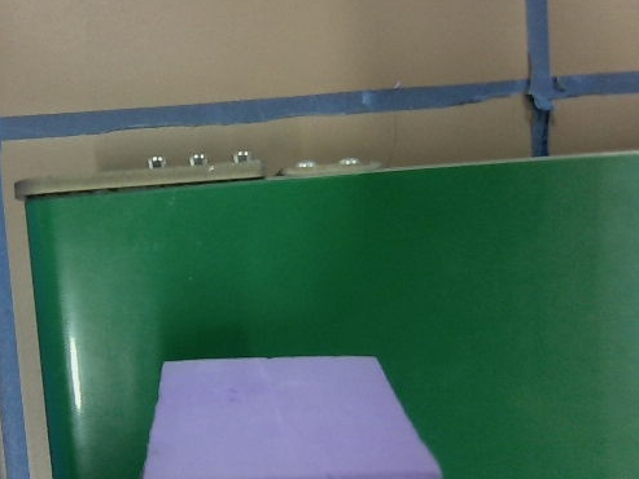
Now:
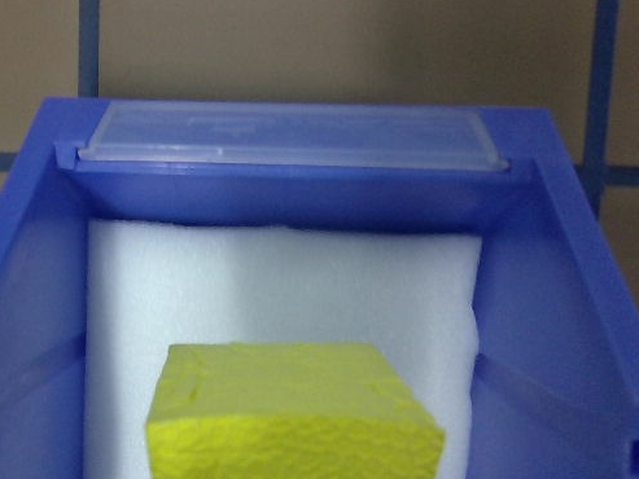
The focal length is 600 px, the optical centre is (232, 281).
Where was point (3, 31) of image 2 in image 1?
out of view
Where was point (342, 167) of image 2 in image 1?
out of view
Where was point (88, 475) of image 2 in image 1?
out of view
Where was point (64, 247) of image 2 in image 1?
out of view
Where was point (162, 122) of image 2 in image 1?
out of view
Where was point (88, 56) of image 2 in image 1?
out of view
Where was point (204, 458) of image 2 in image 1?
moved
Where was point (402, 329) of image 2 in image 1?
out of view
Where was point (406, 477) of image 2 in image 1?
moved
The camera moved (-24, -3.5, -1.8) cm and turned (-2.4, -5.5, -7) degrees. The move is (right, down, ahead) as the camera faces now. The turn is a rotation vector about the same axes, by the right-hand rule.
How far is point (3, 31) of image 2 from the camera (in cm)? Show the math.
In image 1: out of view, so can't triangulate
Depth ≈ 28.9 cm
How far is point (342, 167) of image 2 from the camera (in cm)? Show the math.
In image 1: out of view, so can't triangulate
Depth ≈ 22.1 cm
